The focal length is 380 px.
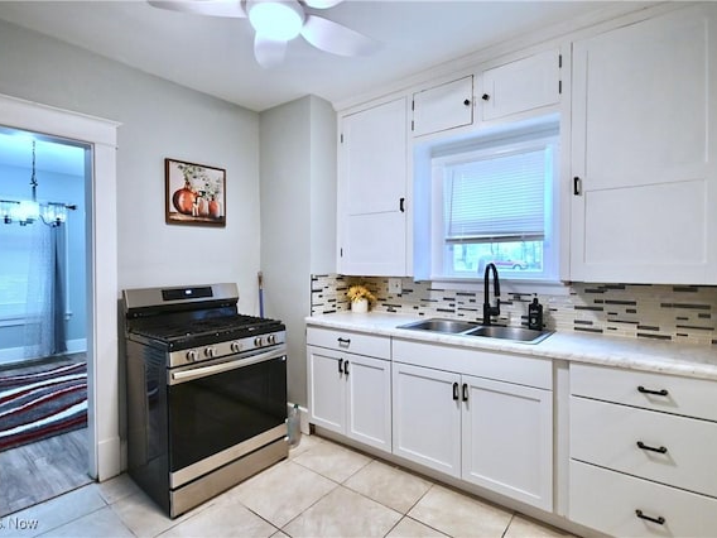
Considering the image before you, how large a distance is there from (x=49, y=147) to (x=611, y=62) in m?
5.06

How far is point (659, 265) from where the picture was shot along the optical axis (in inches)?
70.0

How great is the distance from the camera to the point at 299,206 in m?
2.97

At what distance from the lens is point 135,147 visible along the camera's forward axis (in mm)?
2538

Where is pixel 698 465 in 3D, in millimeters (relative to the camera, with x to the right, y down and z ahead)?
(1343, 774, 1472)

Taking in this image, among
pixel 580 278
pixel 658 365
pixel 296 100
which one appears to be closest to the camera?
pixel 658 365

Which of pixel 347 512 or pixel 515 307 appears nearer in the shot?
pixel 347 512

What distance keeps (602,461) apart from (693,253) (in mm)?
1025

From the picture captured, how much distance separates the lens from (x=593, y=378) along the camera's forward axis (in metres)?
1.70

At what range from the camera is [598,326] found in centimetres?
217

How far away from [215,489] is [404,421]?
1128 mm

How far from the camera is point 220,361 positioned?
2.19 m

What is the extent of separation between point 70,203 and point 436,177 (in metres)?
5.04

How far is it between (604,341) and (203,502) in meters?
2.30

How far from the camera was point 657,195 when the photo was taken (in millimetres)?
1776

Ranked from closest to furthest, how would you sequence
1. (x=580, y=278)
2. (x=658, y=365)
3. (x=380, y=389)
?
(x=658, y=365), (x=580, y=278), (x=380, y=389)

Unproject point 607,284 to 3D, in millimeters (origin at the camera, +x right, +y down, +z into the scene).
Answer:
(1435, 91, 2164)

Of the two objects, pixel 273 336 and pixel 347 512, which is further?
pixel 273 336

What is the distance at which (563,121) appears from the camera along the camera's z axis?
204 centimetres

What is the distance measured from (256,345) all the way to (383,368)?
80 centimetres

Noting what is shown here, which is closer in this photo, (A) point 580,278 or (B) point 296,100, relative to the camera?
(A) point 580,278

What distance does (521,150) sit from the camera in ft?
8.14

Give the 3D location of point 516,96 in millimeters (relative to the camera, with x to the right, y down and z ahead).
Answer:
(915, -993, 2185)
